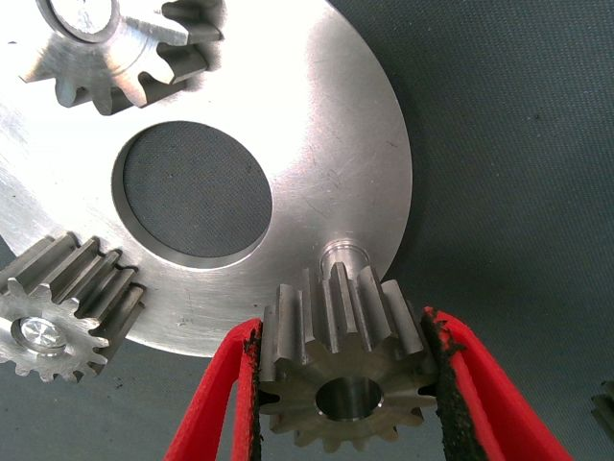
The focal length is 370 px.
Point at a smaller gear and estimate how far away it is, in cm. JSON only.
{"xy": [343, 369], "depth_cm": 8.0}
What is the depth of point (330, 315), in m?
0.084
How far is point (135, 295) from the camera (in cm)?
12.6
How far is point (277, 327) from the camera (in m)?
0.084
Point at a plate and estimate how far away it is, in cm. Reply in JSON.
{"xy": [317, 143], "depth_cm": 10.8}
